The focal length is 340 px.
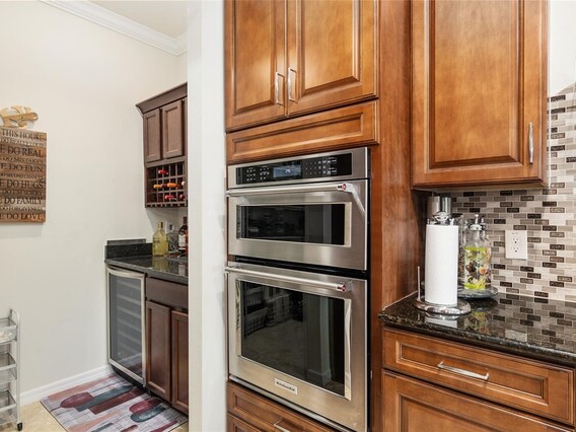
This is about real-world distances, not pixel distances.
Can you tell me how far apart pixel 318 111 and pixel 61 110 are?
2192mm

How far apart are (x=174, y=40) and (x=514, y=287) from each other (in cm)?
328

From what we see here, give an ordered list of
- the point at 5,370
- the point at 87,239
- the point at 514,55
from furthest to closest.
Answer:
the point at 87,239
the point at 5,370
the point at 514,55

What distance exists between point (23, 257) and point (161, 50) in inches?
81.3

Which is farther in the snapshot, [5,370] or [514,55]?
[5,370]

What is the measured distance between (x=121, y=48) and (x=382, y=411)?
10.5 feet

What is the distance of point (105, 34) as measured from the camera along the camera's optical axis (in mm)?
2760

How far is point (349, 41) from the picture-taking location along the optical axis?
1.26 m

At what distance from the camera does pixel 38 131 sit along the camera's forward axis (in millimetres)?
2411

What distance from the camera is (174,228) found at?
315cm

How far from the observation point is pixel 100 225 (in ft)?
8.96

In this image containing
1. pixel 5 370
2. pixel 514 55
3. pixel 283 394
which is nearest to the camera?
pixel 514 55

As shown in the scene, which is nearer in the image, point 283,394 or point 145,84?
point 283,394

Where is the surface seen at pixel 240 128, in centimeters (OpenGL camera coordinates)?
(-23, 43, -165)

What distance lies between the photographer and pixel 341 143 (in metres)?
1.29

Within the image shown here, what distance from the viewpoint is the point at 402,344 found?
3.71ft

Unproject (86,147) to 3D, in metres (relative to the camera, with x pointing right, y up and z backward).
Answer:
(-1.58, 0.54, -2.67)

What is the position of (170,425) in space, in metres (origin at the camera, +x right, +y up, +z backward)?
(-0.73, -1.31, -2.10)

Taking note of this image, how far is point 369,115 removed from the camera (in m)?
1.22

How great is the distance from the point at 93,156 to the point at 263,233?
1.92 m

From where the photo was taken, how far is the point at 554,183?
132 cm

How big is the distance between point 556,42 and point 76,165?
299 cm

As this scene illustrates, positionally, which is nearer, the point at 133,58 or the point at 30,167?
the point at 30,167
